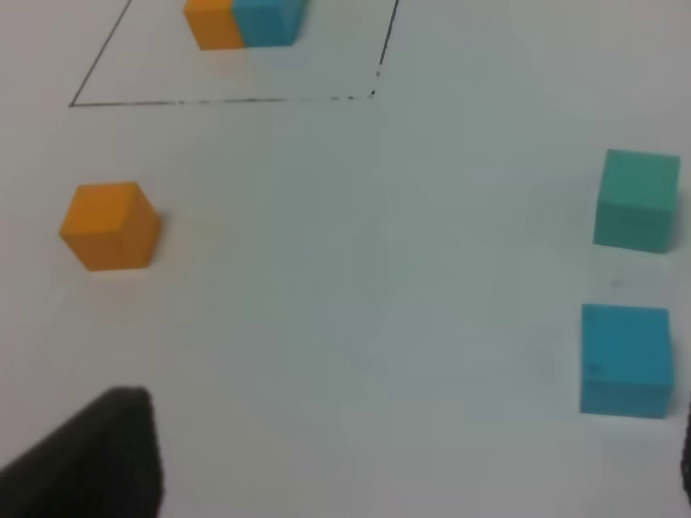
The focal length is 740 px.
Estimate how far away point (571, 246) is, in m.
0.419
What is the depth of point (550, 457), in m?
0.345
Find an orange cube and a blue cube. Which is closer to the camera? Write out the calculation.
Orange cube: pixel (111, 227), depth ~ 42.7 cm
Blue cube: pixel (626, 360), depth ~ 33.5 cm
Compare the depths: 33.5 < 42.7
Closer: blue cube
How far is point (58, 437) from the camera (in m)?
0.098
